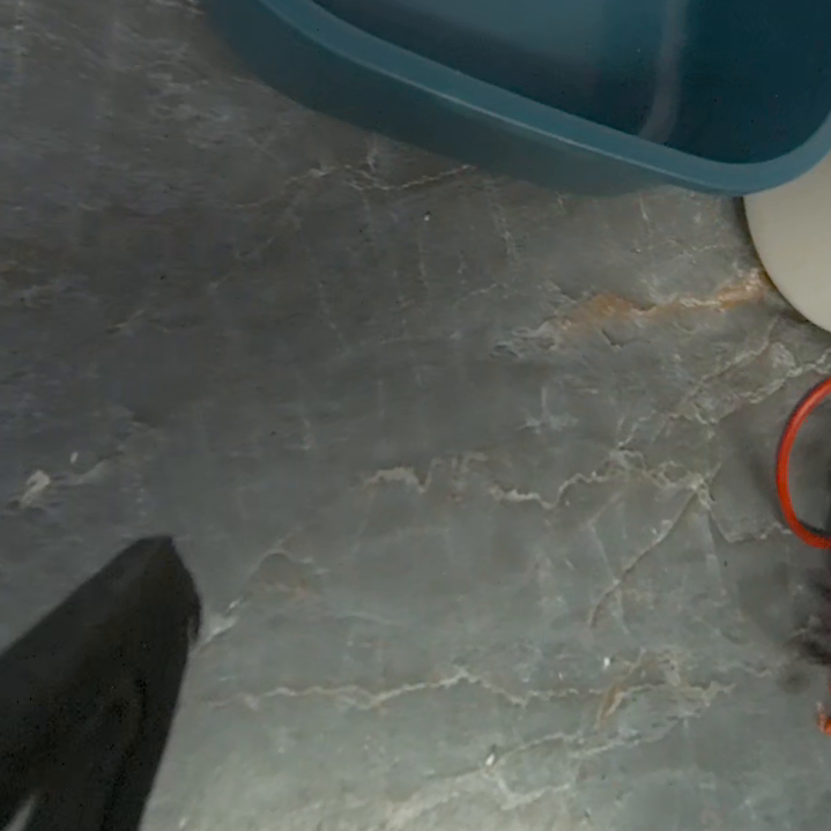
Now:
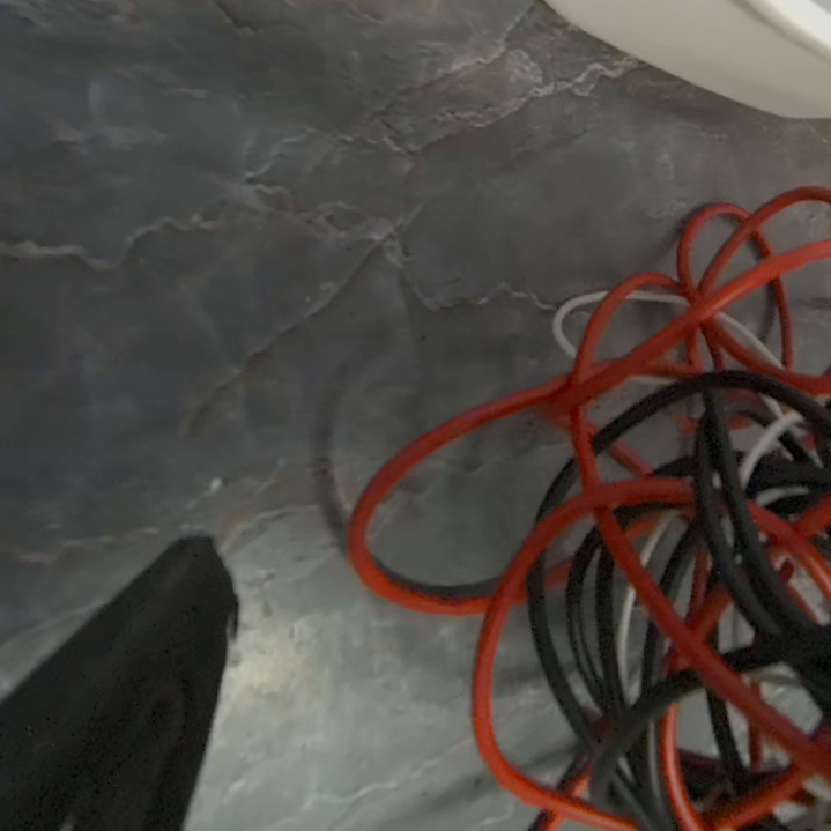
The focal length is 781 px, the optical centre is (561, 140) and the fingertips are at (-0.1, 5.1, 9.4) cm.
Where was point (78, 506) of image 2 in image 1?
[536, 668]
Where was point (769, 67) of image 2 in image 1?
out of view
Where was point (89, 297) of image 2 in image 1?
[542, 527]
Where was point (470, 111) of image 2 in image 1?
[748, 391]
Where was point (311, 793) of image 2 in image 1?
out of view
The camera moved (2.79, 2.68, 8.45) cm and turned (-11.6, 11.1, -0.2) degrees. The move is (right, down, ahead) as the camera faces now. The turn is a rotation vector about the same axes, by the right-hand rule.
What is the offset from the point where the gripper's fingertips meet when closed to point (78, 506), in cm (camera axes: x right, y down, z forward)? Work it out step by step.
Match in image 1: (536, 668)
Lens distortion: small
Corrected for the turn = (536, 668) rotated by (11.6, -11.1, 0.2) degrees = (391, 472)
Parallax in x = 391 - 78 = 313 px
Pixels from centre = 391 - 561 = -170 px
Depth = (focal length * move right - pixels from centre * move ahead) / parallax = (781 * 2.79 - (-170) * 8.45) / 313 = (2178.99 - (-1436.5)) / 313 = 3615.49 / 313 = 11.6 cm
Right of the camera: about -7.2 cm
Down from the camera: about 5.1 cm
From the fingertips = (right, down, depth) - fingertips = (-7.2, 5.1, 11.6) - (-0.1, 5.1, 9.4) = (-7.1, 0.0, 2.2) cm
Would closing now pinch that exact spot? no
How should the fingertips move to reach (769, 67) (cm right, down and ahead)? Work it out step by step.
Match in image 1: out of view, so can't triangulate
Estimated depth: about 16.2 cm
Right of the camera = (x - centre x) * depth / focal length = (769 - 561) * 16.2 / 781 = 4.3 cm
Down from the camera = (y - centre y) * depth / focal length = (67 - 140) * 16.2 / 781 = -1.5 cm
From the fingertips = (right, down, depth) - fingertips = (4.3, -1.5, 16.2) - (-0.1, 5.1, 9.4) = (4.4, -6.6, 6.8) cm
Would closing now pinch that exact spot? no
